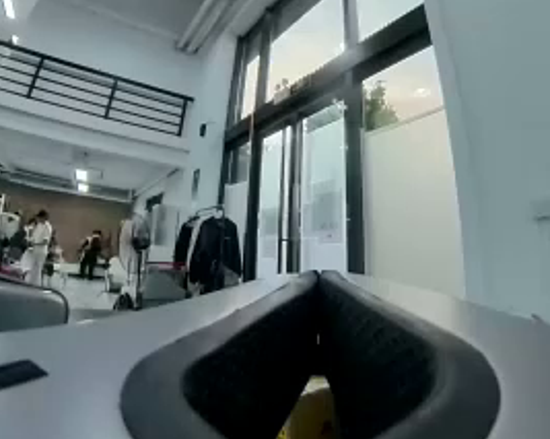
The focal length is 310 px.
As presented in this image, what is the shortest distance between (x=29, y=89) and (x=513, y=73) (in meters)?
6.215

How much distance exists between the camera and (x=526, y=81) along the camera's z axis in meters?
0.987

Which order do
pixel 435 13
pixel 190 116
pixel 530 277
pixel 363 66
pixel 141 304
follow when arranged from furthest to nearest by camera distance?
pixel 190 116 > pixel 141 304 > pixel 363 66 > pixel 435 13 > pixel 530 277

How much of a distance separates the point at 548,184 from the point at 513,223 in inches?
8.56

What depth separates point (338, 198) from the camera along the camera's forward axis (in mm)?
2489

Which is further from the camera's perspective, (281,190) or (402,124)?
(281,190)

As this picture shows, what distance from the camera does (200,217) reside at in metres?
3.861

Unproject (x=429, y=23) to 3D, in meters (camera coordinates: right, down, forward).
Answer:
(0.882, -1.081, 1.387)

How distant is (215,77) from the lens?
4.730m

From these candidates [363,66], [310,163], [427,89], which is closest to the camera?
[427,89]

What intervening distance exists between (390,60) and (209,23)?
409.6 centimetres

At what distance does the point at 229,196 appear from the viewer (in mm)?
4406

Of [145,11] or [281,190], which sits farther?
[145,11]

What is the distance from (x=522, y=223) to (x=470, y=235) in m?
0.233

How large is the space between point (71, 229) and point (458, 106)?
8.138 m

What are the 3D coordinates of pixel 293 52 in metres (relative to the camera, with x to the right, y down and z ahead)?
(0.190, -2.006, 3.400)

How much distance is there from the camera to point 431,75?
1.769 metres

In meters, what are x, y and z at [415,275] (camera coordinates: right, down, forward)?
(0.862, 0.384, 1.900)

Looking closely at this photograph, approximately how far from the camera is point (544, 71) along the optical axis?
910 millimetres

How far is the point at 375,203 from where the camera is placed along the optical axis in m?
2.203

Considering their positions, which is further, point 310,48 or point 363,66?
point 310,48

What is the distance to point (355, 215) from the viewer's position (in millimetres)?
2310

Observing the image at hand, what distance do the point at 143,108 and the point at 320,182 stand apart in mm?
4028
